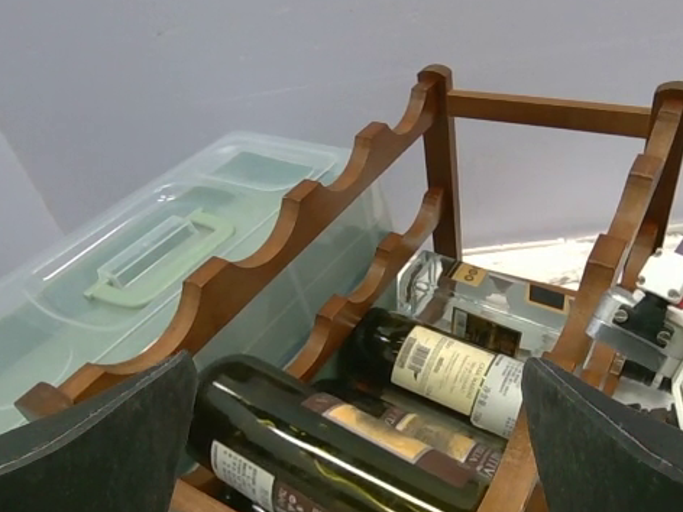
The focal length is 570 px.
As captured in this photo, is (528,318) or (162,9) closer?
(528,318)

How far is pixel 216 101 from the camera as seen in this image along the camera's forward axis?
643 millimetres

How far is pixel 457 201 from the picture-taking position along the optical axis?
602 millimetres

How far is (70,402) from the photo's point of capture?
274 mm

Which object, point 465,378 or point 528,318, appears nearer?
point 465,378

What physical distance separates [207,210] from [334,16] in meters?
0.244

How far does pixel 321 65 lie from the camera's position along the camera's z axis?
61.8cm

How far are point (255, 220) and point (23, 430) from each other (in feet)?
1.253

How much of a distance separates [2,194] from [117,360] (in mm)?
367

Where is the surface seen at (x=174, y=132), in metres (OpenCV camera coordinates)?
(-0.187, -0.138, 0.665)

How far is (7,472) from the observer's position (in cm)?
7.7

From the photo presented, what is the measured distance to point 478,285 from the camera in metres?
0.566

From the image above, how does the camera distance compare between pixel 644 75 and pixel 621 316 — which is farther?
pixel 644 75

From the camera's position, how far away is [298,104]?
643 mm

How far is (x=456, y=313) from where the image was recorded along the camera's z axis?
1.835 feet

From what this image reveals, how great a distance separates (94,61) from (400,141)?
1.141 feet

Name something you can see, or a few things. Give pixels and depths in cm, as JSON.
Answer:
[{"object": "back wall", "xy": [206, 60], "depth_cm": 61.8}]

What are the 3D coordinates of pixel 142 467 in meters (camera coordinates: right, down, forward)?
(-0.041, 0.044, 0.116)
